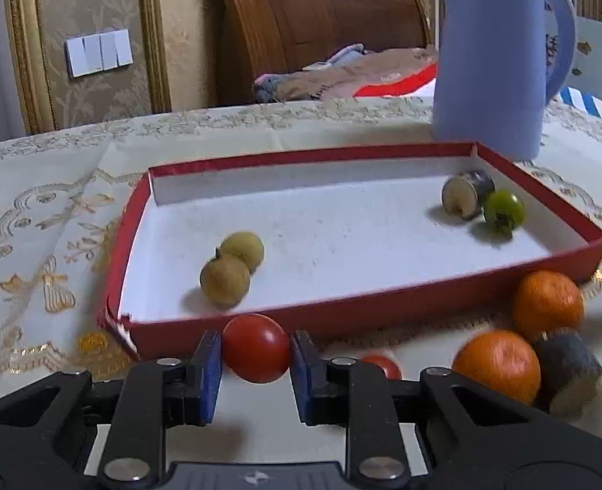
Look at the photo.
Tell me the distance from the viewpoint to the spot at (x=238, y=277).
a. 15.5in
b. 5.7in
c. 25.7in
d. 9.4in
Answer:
d. 9.4in
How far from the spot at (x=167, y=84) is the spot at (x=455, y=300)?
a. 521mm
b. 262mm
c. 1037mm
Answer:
c. 1037mm
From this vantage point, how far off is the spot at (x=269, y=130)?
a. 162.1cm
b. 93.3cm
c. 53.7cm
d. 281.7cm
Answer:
c. 53.7cm
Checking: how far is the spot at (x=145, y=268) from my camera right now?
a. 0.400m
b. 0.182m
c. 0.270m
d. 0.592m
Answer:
c. 0.270m
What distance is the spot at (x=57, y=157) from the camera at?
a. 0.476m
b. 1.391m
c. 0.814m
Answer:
a. 0.476m
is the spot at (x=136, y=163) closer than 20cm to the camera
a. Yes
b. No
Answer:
b. No
